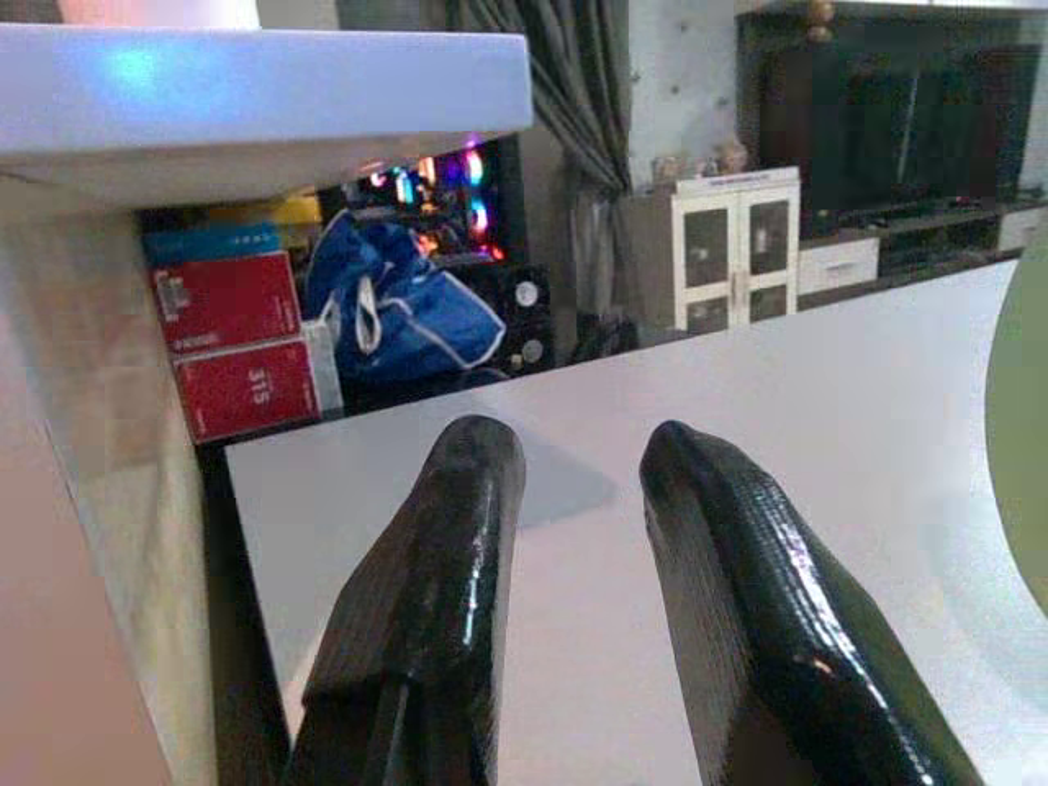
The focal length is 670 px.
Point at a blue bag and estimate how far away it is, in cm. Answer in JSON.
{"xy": [413, 320], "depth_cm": 91.2}
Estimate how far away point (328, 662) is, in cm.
6.1
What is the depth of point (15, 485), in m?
0.204
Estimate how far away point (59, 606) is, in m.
0.220
